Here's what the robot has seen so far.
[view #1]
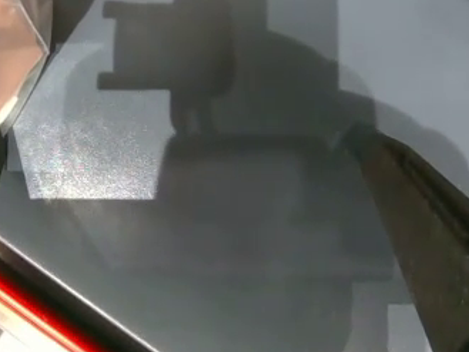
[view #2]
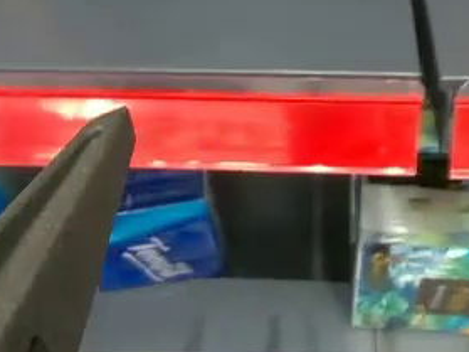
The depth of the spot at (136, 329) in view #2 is 63.9 centimeters.
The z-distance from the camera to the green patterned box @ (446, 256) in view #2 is 43.5 centimeters.
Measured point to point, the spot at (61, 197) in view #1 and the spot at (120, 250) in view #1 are 2.2 centimeters apart.
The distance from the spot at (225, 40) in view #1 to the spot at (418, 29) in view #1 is 5.4 centimeters.
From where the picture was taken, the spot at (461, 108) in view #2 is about 23.9 centimeters away.
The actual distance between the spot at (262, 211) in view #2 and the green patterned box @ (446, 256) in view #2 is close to 29.6 centimeters.
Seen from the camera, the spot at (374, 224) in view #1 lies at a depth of 13.7 centimeters.
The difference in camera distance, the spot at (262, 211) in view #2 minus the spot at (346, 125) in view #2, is 45.2 centimeters.
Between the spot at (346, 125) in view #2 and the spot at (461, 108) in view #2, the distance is 5.2 centimeters.
